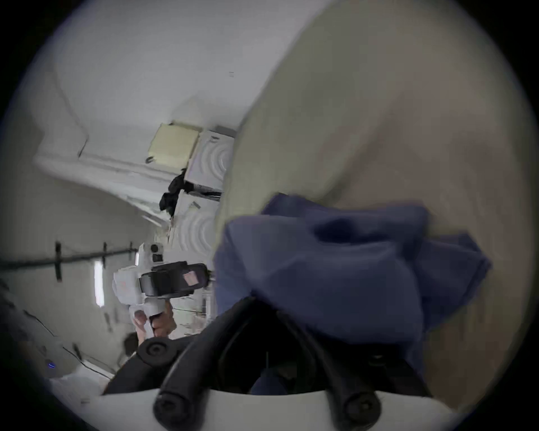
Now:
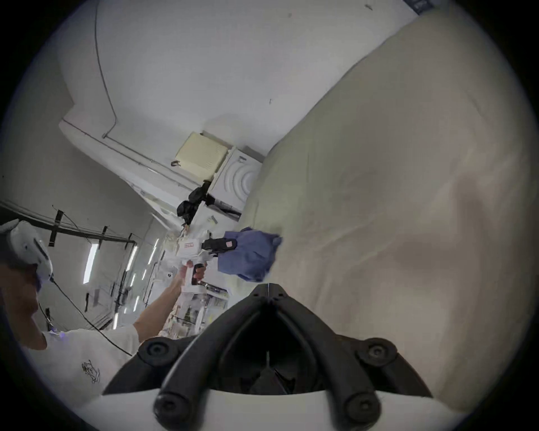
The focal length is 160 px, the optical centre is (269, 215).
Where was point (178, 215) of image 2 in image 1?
[162, 209]
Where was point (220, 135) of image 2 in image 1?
[188, 121]
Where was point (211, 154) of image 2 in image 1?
[183, 141]
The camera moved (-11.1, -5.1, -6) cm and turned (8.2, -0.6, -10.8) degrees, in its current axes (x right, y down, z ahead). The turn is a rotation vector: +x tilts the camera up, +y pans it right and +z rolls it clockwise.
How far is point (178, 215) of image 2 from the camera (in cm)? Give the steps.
In image 1: (162, 209)
Lens distortion: too large to triangulate
Depth: about 125.1 cm
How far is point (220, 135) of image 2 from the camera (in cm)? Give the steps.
In image 1: (188, 121)
Lens distortion: too large to triangulate
Depth: about 153.2 cm
